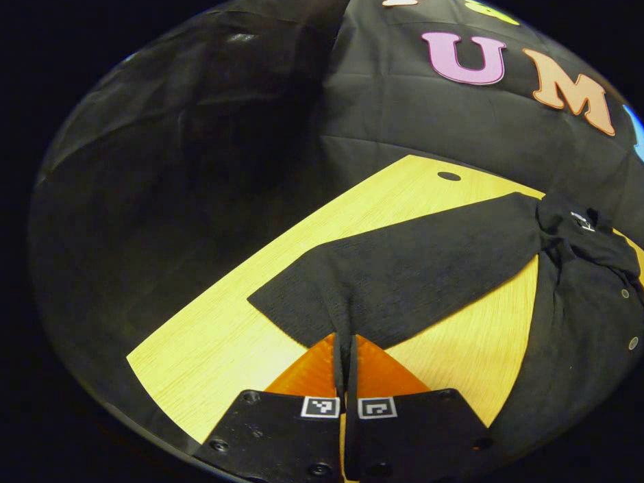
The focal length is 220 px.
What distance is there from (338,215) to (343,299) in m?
0.139

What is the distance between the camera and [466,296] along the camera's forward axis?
146 mm

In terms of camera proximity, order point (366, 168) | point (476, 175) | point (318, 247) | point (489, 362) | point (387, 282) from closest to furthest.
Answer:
point (489, 362) < point (387, 282) < point (318, 247) < point (476, 175) < point (366, 168)

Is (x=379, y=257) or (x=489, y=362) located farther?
(x=379, y=257)

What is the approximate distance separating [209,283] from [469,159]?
0.877m

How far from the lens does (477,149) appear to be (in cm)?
49.3

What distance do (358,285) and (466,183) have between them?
0.353 m

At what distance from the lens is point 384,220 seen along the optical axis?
0.251 m

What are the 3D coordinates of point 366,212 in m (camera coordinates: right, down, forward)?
(0.056, -0.043, 0.269)

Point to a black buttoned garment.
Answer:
(588, 318)

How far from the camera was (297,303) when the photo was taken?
0.162 m

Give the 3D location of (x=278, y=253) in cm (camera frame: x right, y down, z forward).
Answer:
(-4.4, 1.4, 21.5)

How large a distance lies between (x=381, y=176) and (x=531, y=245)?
0.289 m

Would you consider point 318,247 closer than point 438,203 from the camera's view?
Yes

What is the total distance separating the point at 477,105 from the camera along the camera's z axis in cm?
41.0

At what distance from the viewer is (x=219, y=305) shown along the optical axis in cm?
16.4

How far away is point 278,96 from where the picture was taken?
0.480 meters

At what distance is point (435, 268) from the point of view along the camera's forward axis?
6.94 inches

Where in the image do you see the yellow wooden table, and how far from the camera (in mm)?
(219, 345), 131 mm
